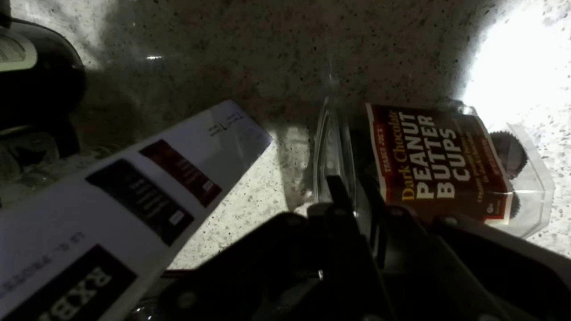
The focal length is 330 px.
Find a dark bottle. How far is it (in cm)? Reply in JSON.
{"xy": [42, 75], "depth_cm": 27.6}
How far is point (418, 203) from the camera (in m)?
0.177
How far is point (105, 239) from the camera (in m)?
0.126
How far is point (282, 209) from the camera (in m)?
0.334
